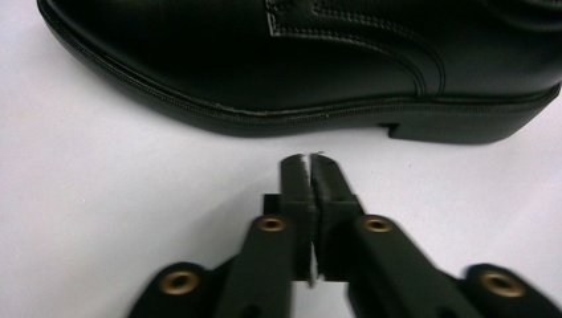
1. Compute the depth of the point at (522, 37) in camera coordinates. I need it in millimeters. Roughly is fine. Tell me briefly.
The point at (522, 37) has a depth from the camera of 126 millimetres.
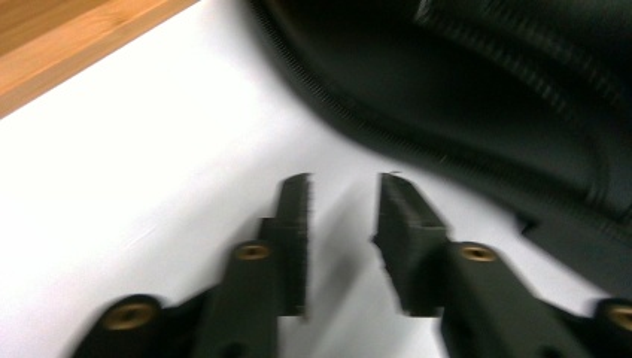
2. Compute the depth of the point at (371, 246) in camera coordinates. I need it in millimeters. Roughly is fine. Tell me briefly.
The point at (371, 246) has a depth from the camera of 134 millimetres.
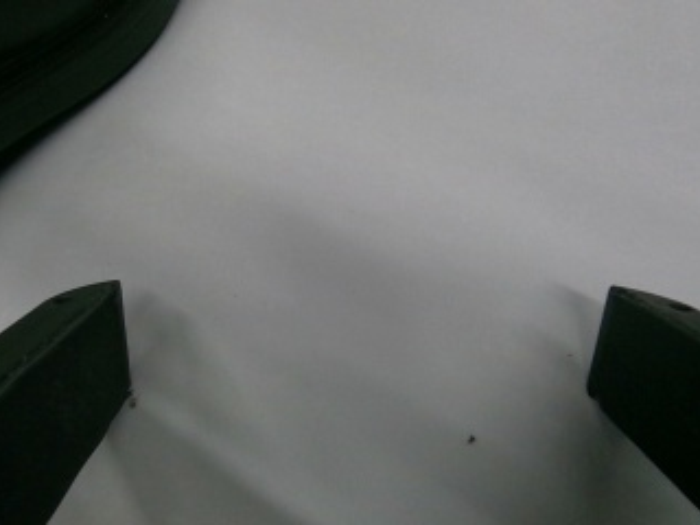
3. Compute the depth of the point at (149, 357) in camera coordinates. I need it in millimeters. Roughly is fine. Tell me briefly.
The point at (149, 357) has a depth from the camera of 132 millimetres.
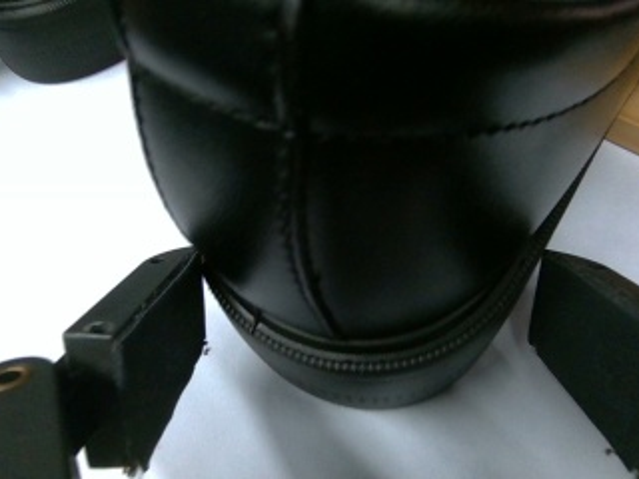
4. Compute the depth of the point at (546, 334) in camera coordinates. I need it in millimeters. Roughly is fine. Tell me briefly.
The point at (546, 334) has a depth from the camera of 87 millimetres.
